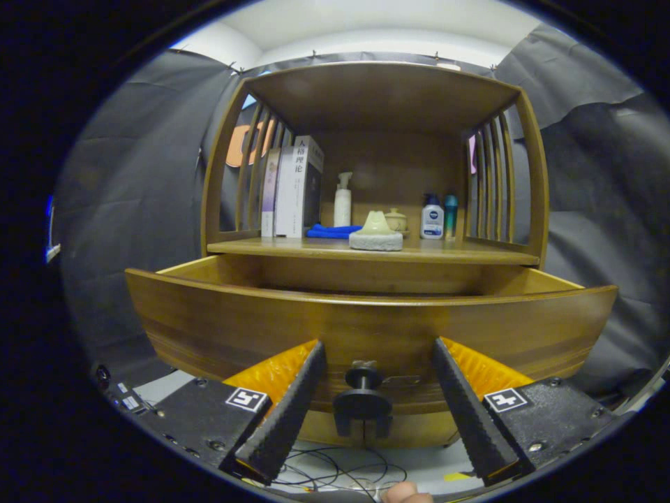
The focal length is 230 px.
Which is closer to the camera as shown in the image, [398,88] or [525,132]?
[525,132]

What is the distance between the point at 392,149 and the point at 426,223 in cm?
27.3

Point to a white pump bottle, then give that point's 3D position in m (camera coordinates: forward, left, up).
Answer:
(343, 200), at (0.576, -0.019, 0.151)

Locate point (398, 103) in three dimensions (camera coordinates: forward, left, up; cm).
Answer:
(39.9, -12.3, 39.9)

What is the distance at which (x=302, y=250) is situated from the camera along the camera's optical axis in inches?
11.73

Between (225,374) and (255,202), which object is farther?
(255,202)

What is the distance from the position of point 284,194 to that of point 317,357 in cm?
44.0

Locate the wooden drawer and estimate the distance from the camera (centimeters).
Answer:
(370,328), 13.5 centimeters

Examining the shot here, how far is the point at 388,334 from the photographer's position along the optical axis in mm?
133

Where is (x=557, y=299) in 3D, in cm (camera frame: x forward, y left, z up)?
(10.6, -17.0, -4.4)

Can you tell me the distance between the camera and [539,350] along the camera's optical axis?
11.2cm

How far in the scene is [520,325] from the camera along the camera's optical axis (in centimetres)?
11.5

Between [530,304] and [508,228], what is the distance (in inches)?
11.91

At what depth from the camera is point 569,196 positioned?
0.48m

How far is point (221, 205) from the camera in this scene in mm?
1067

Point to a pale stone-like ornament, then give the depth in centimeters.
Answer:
[377, 234], 28.3 centimeters

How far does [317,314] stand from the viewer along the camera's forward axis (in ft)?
0.46

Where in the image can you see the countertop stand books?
(293, 185)

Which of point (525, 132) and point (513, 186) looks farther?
point (513, 186)

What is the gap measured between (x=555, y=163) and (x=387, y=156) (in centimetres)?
77.0

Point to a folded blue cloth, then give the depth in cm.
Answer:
(331,230), 49.5 cm

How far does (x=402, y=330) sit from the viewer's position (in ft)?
0.43
